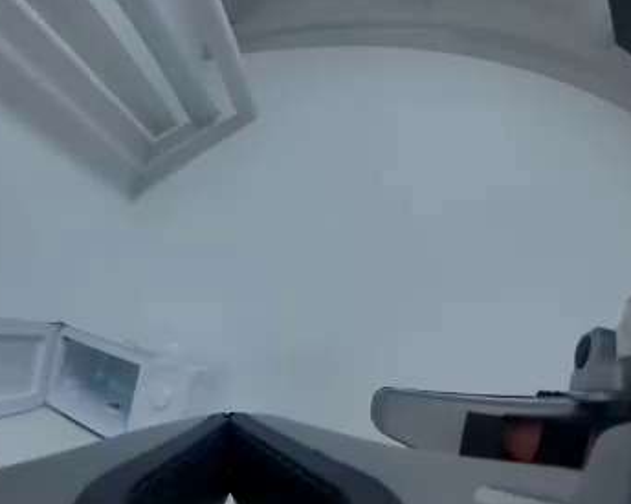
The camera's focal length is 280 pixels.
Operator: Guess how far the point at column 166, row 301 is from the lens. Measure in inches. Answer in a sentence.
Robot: The estimated depth of the point at column 166, row 301 from the camera is 35.0 inches.
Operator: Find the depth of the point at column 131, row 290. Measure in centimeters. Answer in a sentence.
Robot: The distance between the lens and the point at column 131, row 290 is 90.7 centimeters.
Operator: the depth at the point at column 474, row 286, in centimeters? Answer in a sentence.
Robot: The estimated depth of the point at column 474, row 286 from the camera is 87.1 centimeters.
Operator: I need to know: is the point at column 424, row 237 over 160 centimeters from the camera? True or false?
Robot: false
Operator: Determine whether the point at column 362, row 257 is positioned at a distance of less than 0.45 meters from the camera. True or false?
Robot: false
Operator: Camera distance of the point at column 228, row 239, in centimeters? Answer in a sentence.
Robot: Measured from the camera, the point at column 228, row 239 is 96.2 centimeters away.
